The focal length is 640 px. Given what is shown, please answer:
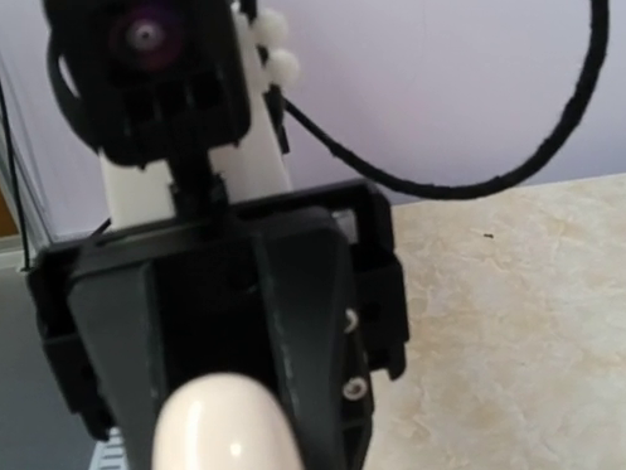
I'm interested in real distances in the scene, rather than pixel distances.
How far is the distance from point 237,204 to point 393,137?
57.8 cm

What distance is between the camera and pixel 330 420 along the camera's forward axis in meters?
0.12

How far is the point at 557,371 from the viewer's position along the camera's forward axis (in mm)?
474

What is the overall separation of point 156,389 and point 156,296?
0.086 feet

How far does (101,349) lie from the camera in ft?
0.43

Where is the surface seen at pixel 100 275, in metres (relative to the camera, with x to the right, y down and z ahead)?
(-0.051, 0.010, 0.149)

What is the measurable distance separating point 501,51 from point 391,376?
571 millimetres

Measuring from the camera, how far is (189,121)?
0.14 m

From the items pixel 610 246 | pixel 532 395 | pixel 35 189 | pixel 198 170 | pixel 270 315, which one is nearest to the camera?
pixel 270 315

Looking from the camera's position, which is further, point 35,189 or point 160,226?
point 35,189

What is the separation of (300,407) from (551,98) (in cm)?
68.2

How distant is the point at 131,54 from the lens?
0.12m

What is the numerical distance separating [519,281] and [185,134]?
0.49m

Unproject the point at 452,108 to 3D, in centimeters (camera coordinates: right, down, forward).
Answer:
(15.9, -14.3, 71.7)

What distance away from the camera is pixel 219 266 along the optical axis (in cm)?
15.5

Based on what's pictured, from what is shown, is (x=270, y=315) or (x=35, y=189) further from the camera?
(x=35, y=189)

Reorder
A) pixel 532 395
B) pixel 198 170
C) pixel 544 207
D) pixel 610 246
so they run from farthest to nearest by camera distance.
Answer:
1. pixel 544 207
2. pixel 610 246
3. pixel 532 395
4. pixel 198 170

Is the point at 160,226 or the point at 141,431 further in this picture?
the point at 160,226

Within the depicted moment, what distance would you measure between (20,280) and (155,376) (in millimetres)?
668

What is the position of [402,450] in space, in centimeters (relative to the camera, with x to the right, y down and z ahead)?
(6.4, 15.1, 43.8)

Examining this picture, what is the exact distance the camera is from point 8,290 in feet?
2.29

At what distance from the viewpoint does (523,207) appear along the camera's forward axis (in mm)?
677

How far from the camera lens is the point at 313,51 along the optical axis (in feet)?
2.22
